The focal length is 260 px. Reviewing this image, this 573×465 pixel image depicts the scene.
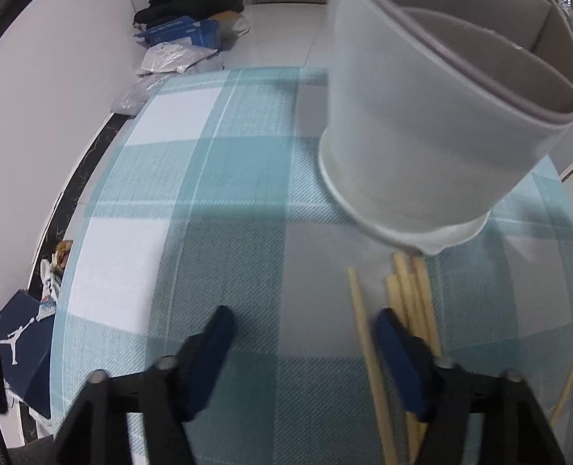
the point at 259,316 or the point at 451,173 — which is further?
the point at 259,316

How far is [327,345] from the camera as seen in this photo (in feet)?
0.372

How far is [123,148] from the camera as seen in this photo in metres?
0.184

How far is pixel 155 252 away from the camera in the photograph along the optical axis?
14.0cm

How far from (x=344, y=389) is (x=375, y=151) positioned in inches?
4.17

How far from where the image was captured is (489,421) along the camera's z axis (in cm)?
4.3

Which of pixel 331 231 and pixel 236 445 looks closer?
pixel 236 445

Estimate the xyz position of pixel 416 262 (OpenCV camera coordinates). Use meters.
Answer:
(0.070, 0.016, 0.126)

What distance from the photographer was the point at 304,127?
0.179m

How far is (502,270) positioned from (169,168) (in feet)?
0.786

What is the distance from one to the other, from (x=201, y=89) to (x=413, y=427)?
30.6 centimetres

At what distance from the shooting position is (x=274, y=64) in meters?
0.990

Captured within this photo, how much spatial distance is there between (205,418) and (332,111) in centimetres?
15.8

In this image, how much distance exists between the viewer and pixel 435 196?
0.296 feet

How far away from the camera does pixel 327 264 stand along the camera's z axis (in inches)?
5.19

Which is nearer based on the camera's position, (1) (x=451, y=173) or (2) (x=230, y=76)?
(1) (x=451, y=173)

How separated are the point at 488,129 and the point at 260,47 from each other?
1427 millimetres

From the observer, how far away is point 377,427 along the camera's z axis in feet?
0.300

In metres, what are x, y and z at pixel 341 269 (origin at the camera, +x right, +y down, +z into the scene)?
(0.028, 0.019, 0.130)

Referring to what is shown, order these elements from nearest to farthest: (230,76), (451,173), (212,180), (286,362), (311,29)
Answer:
(451,173) < (286,362) < (212,180) < (230,76) < (311,29)

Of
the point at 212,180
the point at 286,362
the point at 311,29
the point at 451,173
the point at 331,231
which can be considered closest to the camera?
the point at 451,173

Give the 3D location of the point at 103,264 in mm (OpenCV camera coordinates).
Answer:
(-122, 19, 137)
